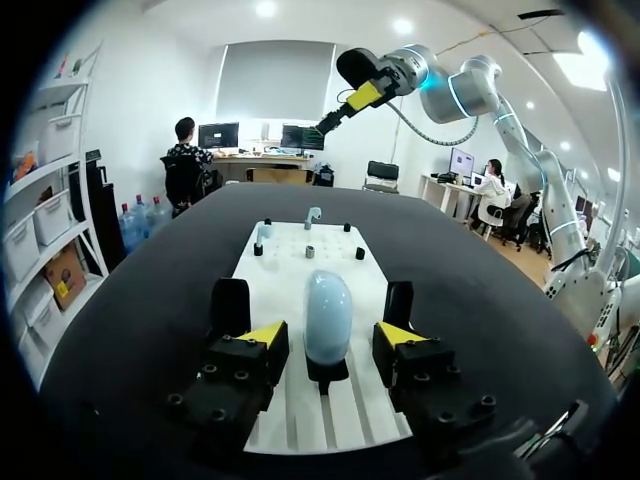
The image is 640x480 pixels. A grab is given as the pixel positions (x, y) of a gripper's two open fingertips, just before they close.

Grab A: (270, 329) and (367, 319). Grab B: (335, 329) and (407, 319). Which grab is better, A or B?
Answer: A

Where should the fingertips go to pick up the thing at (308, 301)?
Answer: [[283, 337], [362, 332]]

